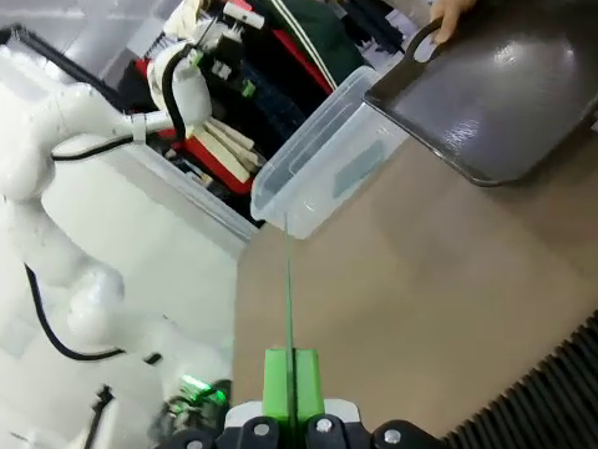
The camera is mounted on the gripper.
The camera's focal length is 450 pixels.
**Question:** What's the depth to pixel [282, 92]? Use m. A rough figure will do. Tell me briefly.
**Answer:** 1.8 metres.

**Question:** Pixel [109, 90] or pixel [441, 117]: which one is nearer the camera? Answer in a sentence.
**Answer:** Pixel [441, 117] is closer to the camera.

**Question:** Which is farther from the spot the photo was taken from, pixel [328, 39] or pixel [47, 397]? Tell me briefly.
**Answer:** pixel [47, 397]

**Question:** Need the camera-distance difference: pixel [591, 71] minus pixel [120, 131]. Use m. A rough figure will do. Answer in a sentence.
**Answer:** I'd say -0.5 metres.

